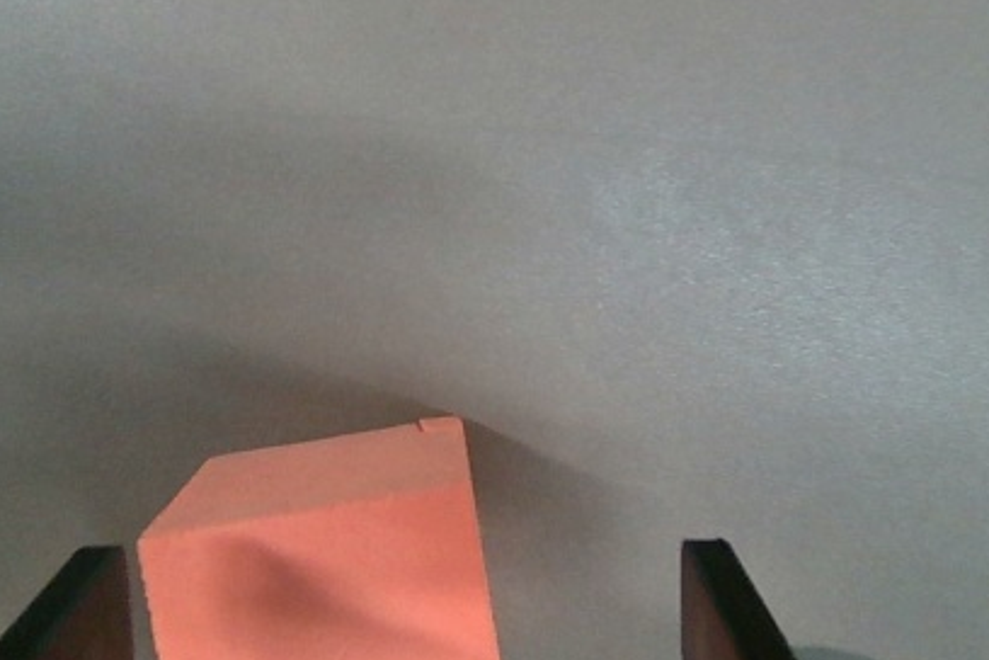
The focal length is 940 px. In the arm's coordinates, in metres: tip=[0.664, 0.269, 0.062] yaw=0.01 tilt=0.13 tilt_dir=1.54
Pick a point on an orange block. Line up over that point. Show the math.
Orange block: pixel (328, 622)
Where the gripper would land: (410, 530)
Gap right in the picture ≈ -0.015 m
Gap up in the picture ≈ -0.017 m
Picture right, in the arm's axes = (cos(yaw), sin(yaw)) = (cos(0.01), sin(0.01)) = (1.000, 0.010)
Picture up, in the arm's axes = (-sin(yaw), cos(yaw)) = (-0.010, 1.000)
Move = gap right · picture right + gap up · picture up = -0.015 · (1.000, 0.010) + (-0.017) · (-0.010, 1.000) = (-0.015, -0.017) m
New position = tip + move = (0.664, 0.269) + (-0.015, -0.017) = (0.649, 0.252) m
Length of the move = √((-0.015)² + (-0.017)²) = 0.023 m
Lined up already (within 0.02 m)? 0.023 ≥ 0.02, so no
